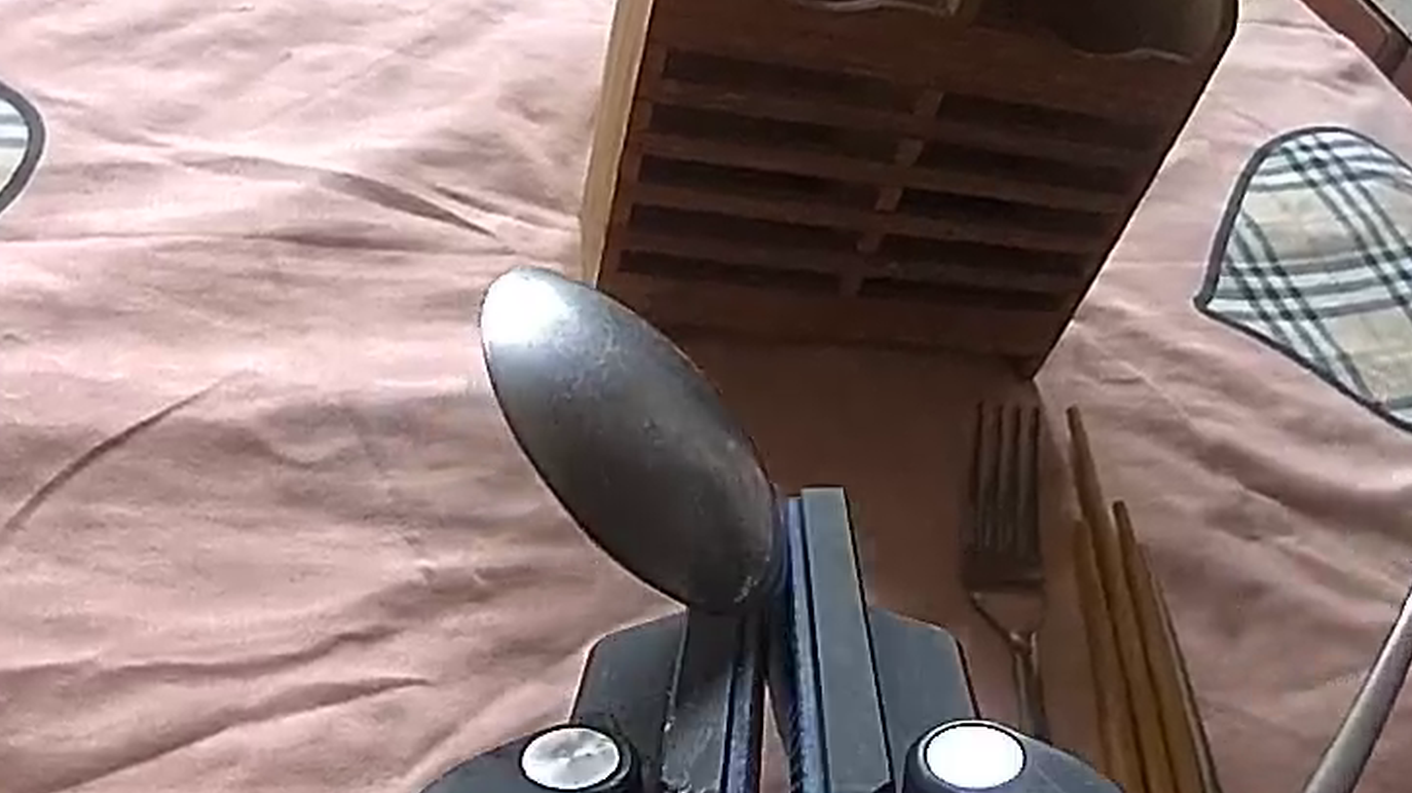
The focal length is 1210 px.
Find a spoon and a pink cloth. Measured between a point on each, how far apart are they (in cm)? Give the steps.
Spoon: at (616, 421), depth ≈ 9.8 cm
Pink cloth: at (248, 562), depth ≈ 24.2 cm
Gap in the image plane ≈ 11.7 cm
Depth gap = 24.2 − 9.8 = 14.4 cm
Distance = √(gap in the image plane² + depth gap²) = √(11.7² + 14.4²) = 18.6 cm
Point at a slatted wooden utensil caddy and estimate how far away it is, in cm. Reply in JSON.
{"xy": [918, 43], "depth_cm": 28.0}
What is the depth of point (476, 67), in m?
0.400
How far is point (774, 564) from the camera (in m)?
0.108
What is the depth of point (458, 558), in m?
0.260
